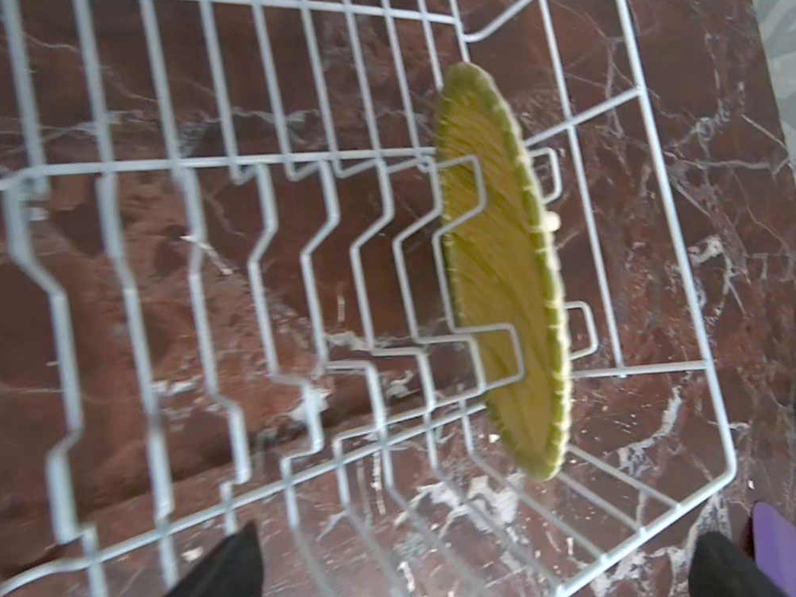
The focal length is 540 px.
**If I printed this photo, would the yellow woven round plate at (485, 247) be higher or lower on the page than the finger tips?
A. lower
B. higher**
B

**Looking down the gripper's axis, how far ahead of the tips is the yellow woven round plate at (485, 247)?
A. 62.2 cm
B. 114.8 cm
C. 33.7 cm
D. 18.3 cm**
D

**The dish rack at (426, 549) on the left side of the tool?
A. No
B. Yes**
B

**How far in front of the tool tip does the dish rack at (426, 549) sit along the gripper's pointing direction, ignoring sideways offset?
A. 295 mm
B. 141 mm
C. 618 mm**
B

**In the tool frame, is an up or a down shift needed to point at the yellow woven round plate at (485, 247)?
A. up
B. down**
B

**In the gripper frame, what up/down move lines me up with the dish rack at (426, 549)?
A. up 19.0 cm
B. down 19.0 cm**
B

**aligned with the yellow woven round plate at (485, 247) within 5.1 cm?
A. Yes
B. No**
A

